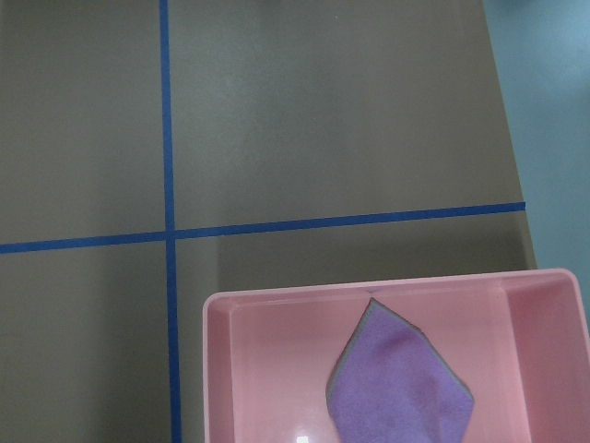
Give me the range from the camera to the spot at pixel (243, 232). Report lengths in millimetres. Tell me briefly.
The spot at pixel (243, 232) sits 466 millimetres from the camera.
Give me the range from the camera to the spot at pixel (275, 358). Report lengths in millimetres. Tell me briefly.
The spot at pixel (275, 358) sits 437 millimetres from the camera.
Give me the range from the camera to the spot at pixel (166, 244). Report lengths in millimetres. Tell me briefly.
The spot at pixel (166, 244) sits 461 millimetres from the camera.
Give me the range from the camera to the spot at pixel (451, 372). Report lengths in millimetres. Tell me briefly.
The spot at pixel (451, 372) sits 436 millimetres from the camera.
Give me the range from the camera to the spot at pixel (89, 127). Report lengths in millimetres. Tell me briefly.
The spot at pixel (89, 127) sits 484 millimetres from the camera.
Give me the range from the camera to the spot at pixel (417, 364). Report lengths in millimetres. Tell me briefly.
The spot at pixel (417, 364) sits 422 millimetres from the camera.
